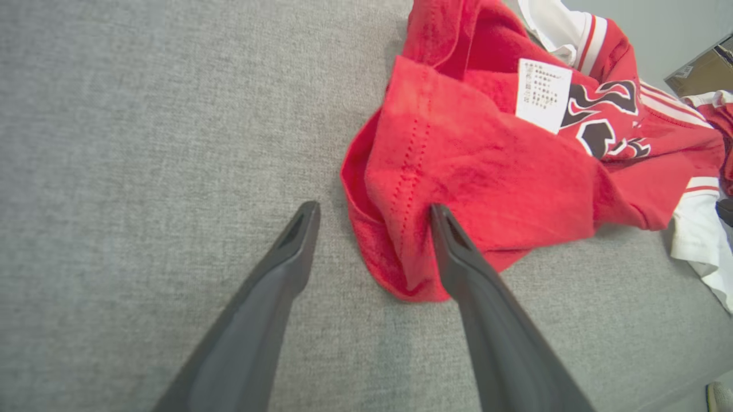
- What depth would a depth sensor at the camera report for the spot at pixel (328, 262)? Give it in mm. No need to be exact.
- Estimated at 103mm.
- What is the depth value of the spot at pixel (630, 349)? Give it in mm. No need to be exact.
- 150mm from the camera.
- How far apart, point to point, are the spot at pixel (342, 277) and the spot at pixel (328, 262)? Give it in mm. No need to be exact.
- It's about 7mm.
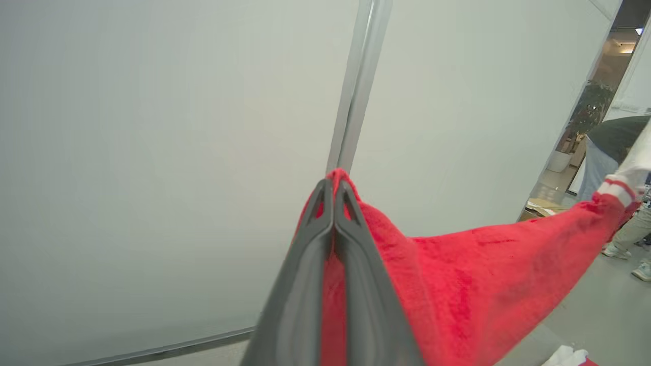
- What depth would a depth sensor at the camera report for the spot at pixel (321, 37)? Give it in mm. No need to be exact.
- Estimated at 480mm.
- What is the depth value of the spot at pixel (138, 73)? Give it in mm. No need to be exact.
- 384mm from the camera.
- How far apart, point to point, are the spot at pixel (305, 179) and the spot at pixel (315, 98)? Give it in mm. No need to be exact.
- It's about 185mm.
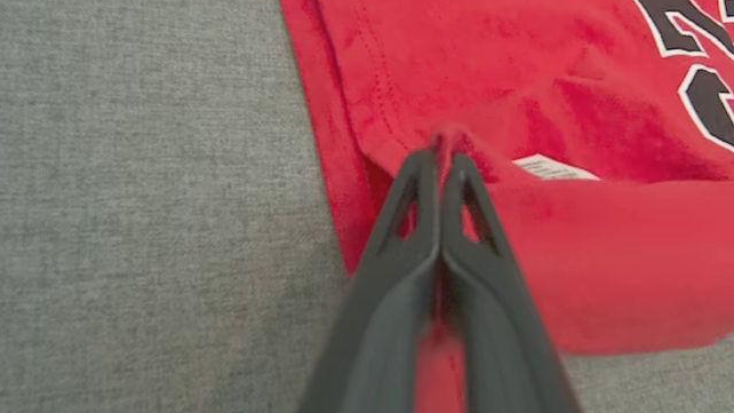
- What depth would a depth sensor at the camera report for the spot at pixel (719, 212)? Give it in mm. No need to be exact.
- Estimated at 172mm.
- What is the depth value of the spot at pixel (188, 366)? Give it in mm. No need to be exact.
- 134mm from the camera.
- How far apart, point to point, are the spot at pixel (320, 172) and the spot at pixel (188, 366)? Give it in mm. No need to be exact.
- It's about 57mm.
